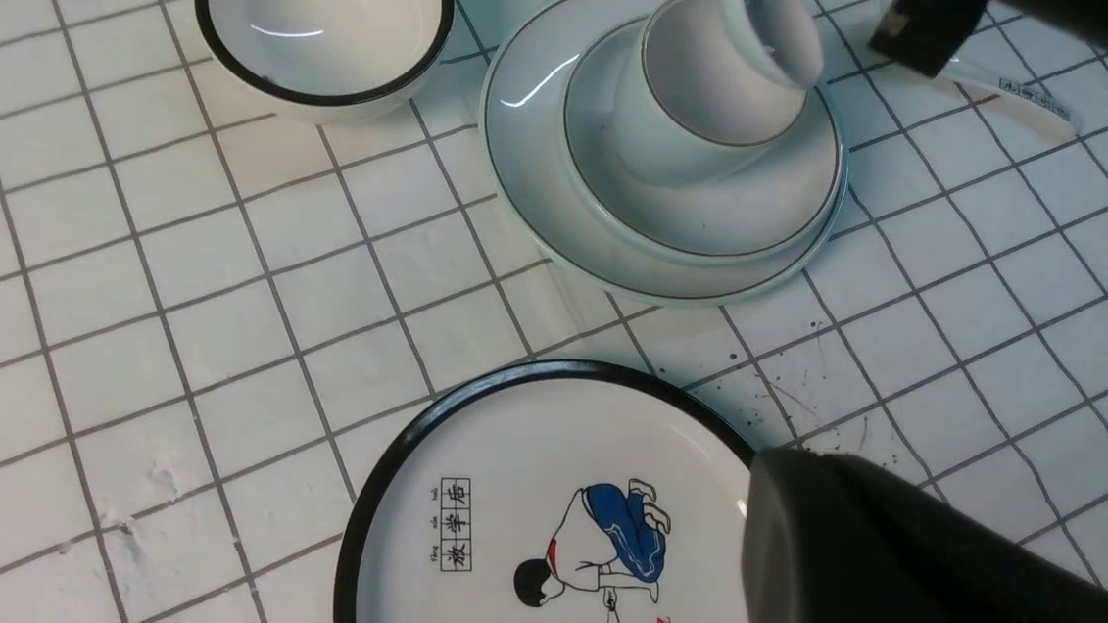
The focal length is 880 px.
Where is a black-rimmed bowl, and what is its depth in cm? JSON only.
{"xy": [324, 5], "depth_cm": 43.0}
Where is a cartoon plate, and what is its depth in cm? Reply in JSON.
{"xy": [521, 465], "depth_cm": 37.5}
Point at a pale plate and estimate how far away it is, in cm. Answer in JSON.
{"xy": [531, 164], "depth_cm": 42.5}
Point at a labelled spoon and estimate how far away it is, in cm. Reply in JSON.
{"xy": [1020, 94], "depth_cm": 48.3}
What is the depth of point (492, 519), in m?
0.366
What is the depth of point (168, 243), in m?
0.400
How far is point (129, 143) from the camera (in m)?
0.416
